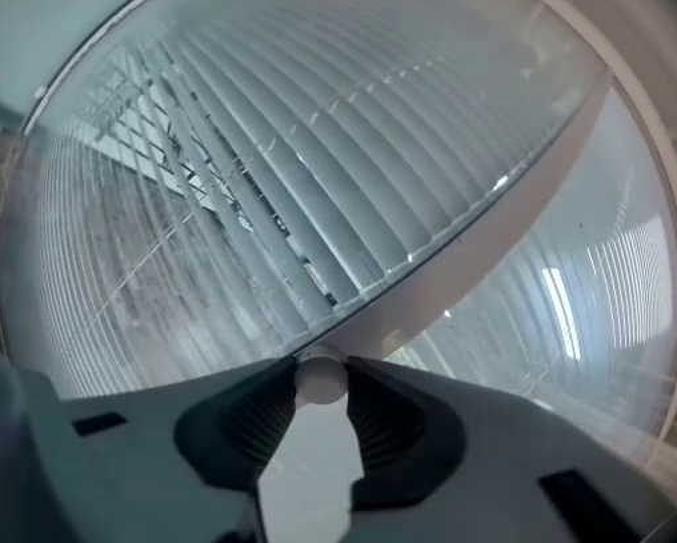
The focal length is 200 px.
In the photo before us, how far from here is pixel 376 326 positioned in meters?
0.121

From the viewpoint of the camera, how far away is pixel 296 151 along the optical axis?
15.5 centimetres

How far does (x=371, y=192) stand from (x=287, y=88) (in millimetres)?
144

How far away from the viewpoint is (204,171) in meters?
0.159

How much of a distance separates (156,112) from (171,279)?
229mm

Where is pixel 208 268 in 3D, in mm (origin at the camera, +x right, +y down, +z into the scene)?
(-112, -2, 153)

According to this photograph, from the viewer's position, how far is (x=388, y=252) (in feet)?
0.503

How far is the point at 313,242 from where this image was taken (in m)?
0.154

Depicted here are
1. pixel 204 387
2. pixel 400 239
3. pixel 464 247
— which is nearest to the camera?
pixel 204 387

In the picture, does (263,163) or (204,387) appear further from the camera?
(263,163)

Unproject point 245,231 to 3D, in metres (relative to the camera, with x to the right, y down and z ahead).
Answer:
(-0.079, -0.034, 0.158)

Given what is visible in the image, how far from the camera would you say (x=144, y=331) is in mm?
150

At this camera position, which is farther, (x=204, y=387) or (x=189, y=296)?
(x=189, y=296)

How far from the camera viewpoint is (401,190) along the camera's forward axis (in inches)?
6.09

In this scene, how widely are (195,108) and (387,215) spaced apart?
24.7 centimetres

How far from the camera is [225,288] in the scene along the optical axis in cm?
15.3

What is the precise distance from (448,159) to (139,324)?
342 mm

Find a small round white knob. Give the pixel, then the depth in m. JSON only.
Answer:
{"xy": [321, 380], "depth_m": 0.106}
